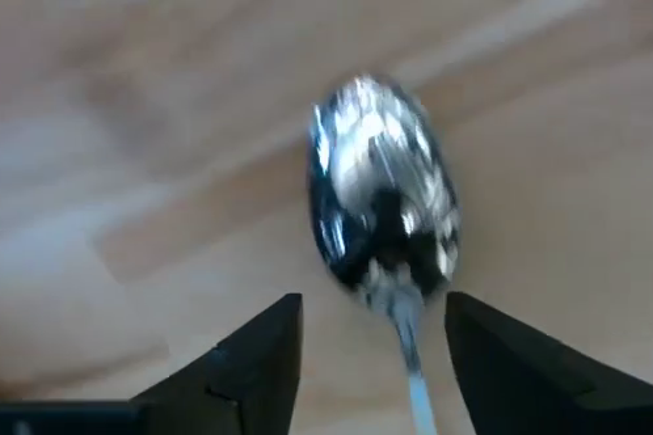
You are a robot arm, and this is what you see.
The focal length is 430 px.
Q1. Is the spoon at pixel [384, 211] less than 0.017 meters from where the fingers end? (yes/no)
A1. No

